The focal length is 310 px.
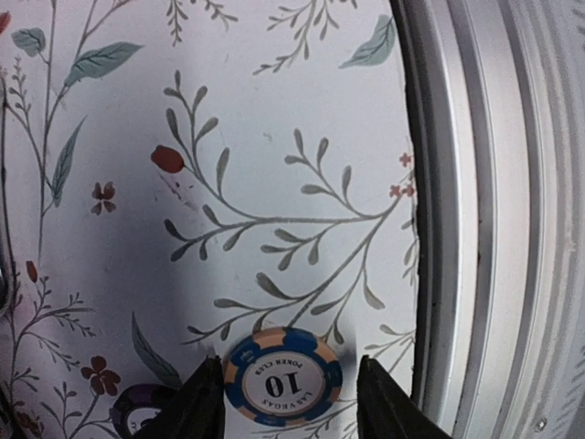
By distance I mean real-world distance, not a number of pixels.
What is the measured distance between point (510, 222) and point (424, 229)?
4.0 centimetres

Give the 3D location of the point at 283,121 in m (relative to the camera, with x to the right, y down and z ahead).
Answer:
(-0.002, -0.028, 0.090)

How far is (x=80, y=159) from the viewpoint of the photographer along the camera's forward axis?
0.282ft

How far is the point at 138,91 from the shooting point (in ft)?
0.281

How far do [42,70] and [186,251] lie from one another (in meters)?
0.088

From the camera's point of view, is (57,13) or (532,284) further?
(532,284)

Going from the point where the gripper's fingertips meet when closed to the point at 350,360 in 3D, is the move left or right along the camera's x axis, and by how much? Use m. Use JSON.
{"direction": "right", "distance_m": 0.021}

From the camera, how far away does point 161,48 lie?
8.5cm

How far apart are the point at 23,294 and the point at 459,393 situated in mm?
186

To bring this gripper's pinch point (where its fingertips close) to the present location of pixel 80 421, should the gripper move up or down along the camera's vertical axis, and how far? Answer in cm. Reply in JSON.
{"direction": "down", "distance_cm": 4.0}

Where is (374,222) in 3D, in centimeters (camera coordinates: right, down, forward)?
(2.7, 0.2, 9.6)

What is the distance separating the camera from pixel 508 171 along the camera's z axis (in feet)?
0.321

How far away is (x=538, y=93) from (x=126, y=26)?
0.530ft

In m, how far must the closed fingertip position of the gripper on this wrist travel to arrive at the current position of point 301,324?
0.017

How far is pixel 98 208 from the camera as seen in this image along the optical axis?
88 mm

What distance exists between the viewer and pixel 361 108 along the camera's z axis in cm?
9.2

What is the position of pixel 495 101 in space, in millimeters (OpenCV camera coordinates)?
(78, -43, 95)

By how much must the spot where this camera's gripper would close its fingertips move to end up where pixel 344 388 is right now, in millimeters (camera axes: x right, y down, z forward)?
(20, 12, 8)

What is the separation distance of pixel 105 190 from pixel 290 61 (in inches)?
2.80

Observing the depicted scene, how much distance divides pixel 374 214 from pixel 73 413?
15.0cm

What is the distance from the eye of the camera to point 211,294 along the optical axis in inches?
3.71

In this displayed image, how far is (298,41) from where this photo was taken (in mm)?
88

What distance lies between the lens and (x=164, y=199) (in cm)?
9.0
